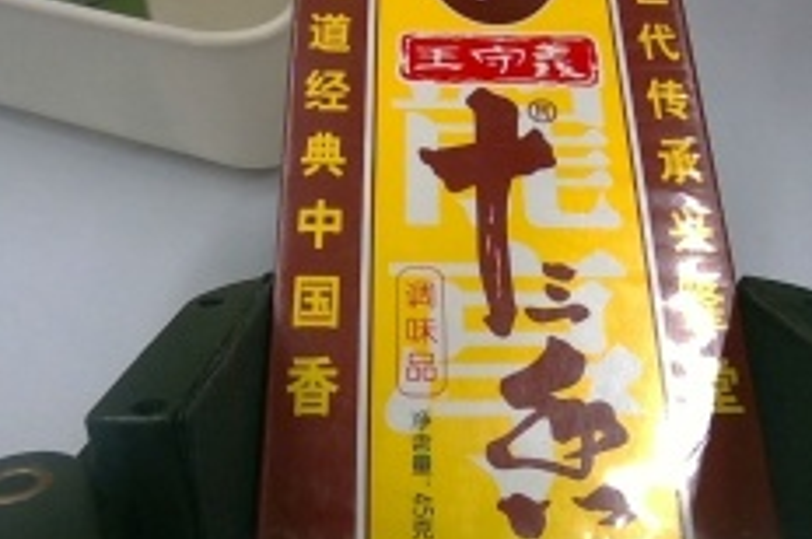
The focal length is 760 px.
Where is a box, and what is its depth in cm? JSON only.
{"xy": [512, 404], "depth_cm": 8.1}
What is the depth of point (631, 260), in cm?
8.9
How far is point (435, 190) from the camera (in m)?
0.091
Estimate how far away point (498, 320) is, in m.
0.085
